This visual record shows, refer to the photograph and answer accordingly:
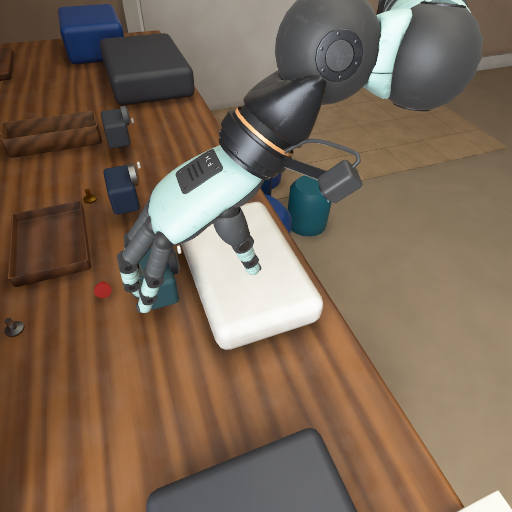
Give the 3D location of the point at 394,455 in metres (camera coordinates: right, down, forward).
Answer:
(0.180, 0.260, 0.501)

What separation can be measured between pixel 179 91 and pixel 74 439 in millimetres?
985

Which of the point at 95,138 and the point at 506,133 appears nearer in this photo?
the point at 95,138

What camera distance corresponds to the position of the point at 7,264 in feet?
2.312

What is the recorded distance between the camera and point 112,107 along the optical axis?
1.132 metres

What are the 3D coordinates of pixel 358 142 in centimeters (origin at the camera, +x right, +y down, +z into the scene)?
(71.0, -78.6, 266.4)

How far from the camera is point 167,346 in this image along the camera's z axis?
600 mm

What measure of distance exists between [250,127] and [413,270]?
1.767 metres

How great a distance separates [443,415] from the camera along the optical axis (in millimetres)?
1391

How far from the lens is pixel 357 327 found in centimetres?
163.7

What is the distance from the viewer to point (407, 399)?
1.427m

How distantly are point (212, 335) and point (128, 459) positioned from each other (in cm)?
20.5

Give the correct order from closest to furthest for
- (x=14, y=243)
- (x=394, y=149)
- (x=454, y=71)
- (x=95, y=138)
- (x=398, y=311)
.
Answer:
(x=454, y=71)
(x=14, y=243)
(x=95, y=138)
(x=398, y=311)
(x=394, y=149)

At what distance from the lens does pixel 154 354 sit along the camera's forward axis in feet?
1.934

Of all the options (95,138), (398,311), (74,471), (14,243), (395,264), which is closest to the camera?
(74,471)

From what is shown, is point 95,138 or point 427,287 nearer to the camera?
point 95,138

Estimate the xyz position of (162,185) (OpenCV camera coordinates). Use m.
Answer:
(-0.082, -0.062, 0.337)

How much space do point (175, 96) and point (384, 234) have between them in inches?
52.24

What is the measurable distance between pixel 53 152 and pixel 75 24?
1.956ft

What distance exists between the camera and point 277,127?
0.280 metres

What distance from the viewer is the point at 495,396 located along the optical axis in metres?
1.446

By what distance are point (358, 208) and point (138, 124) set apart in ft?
4.729
